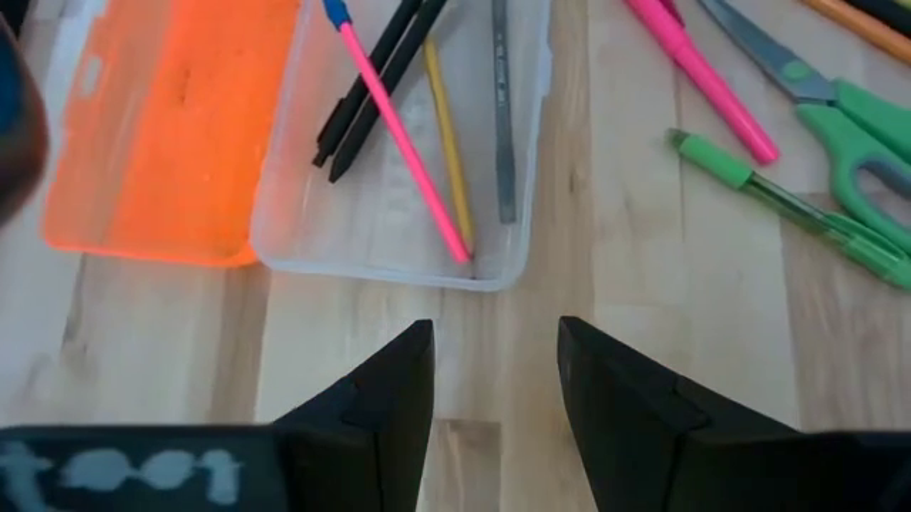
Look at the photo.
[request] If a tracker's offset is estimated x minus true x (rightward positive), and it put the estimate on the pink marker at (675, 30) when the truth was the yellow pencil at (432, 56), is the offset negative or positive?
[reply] positive
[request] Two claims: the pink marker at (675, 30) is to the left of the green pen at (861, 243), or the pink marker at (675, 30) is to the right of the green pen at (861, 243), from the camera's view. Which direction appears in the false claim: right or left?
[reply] right
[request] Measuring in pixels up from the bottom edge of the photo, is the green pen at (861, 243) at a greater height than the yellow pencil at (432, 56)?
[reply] no
